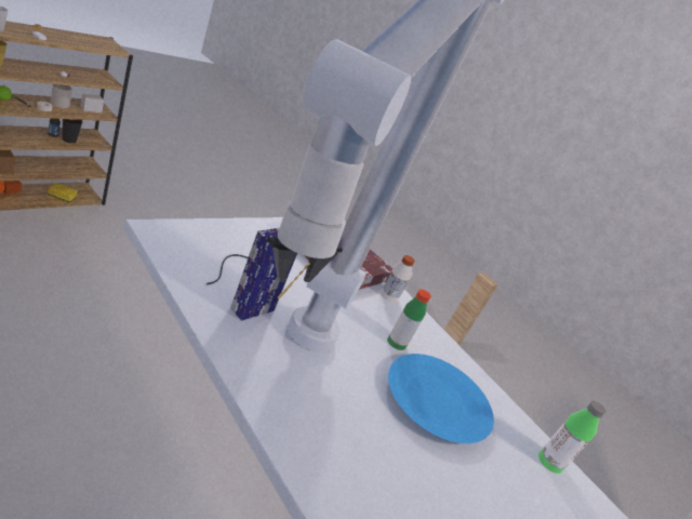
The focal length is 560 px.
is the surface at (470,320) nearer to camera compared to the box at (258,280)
no
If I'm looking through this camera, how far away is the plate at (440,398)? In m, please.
1.156
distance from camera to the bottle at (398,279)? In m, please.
1.366
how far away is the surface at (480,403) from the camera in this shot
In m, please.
1.175
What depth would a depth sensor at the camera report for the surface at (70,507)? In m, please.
1.611
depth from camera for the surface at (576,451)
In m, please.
1.074
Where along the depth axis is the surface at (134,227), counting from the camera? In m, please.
1.249
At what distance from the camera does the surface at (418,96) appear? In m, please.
0.933
